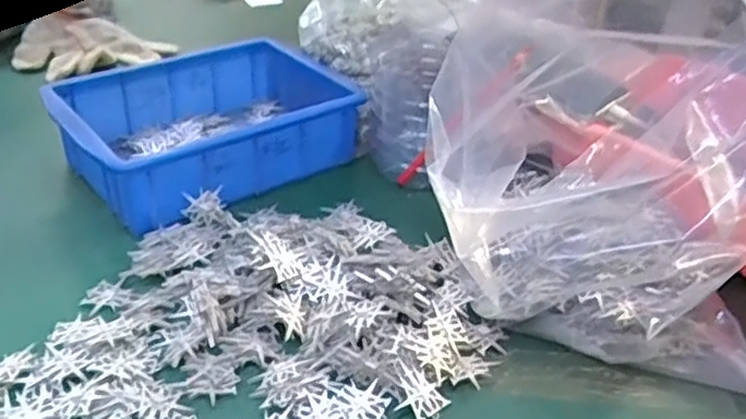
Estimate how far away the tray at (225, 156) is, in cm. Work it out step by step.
Endpoints: (70, 167), (341, 75)
Real span ≈ 26.1 cm
Span in the image = √((341 - 70)² + (167 - 75)²) = 286 px
Focal length ≈ 690 px
Depth = focal length × real span / span in the image = 690 × 26.1 / 286 = 63.0 cm
